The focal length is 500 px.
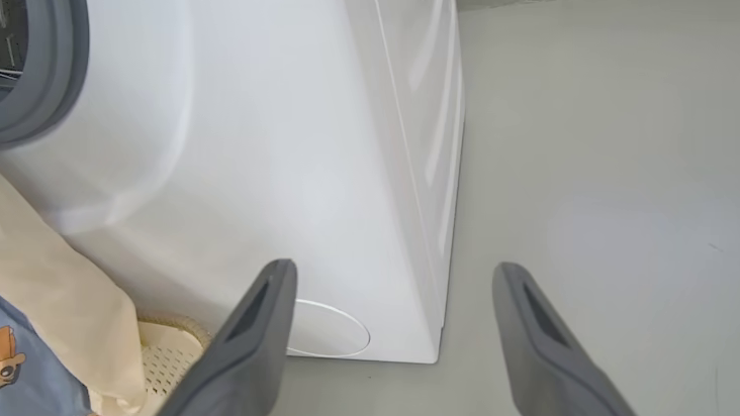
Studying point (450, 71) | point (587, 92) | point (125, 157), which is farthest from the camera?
point (587, 92)

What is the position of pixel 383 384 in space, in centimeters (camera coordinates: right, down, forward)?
(1.5, 17.0, 48.6)

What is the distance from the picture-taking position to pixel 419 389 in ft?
1.55

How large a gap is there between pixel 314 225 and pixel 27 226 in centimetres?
19.8

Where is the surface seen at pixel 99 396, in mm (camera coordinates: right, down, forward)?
(-197, 138, 369)

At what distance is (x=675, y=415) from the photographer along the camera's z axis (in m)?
0.40

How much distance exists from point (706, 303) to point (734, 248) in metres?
0.07

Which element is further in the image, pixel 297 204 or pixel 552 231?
pixel 552 231

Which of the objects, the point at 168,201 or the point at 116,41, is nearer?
the point at 116,41

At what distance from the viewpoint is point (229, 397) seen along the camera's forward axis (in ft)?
0.24

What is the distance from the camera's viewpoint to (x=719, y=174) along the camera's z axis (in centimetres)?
54.1

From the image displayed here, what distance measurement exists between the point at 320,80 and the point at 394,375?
1.106 feet

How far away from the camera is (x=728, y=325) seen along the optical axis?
17.17 inches

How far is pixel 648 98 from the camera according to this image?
0.64m

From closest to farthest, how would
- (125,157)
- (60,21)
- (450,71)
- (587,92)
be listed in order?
(60,21)
(125,157)
(450,71)
(587,92)

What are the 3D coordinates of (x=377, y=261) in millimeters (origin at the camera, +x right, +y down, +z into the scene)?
(7, 37, 356)

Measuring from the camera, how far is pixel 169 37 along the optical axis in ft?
0.83

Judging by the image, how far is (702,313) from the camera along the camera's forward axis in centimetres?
44.9

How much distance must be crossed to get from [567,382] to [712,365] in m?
0.45

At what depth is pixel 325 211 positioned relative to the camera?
1.051ft

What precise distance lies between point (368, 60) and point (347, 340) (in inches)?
11.50

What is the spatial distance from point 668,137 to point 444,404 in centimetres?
42.1
